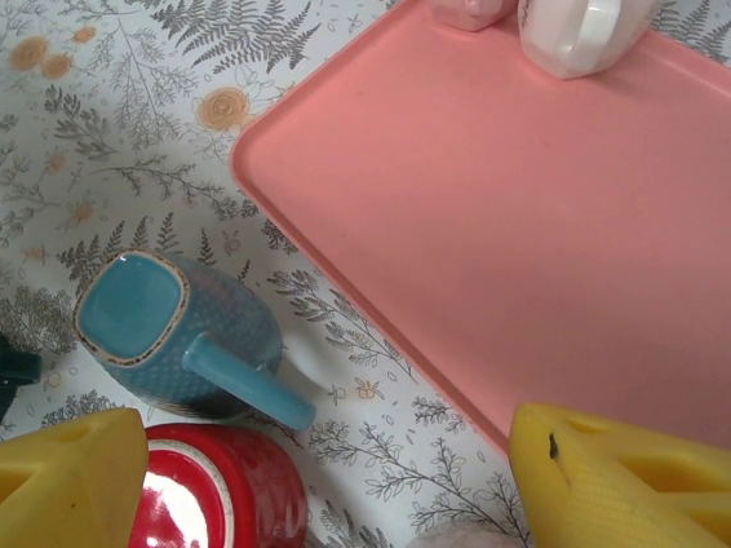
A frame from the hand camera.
With the camera unmoved, the horizontal direction the lighter teal handle must move in to be centred is right.
In this shot, the vertical image direction of the red mug with respect to the lighter teal handle is down.
